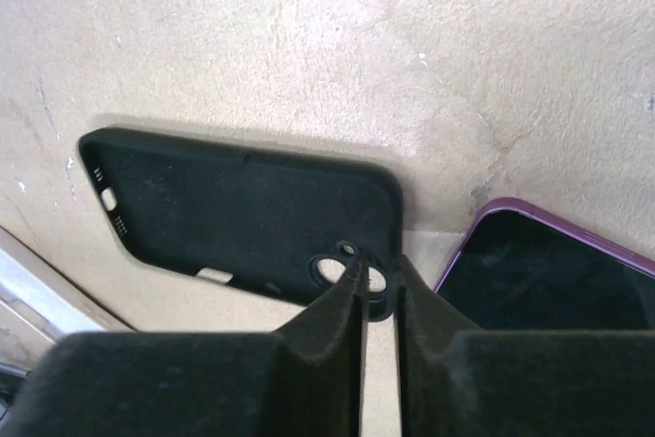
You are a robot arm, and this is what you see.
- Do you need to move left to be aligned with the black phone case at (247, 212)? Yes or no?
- Yes.
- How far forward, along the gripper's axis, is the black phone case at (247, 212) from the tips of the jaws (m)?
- ~0.032 metres.
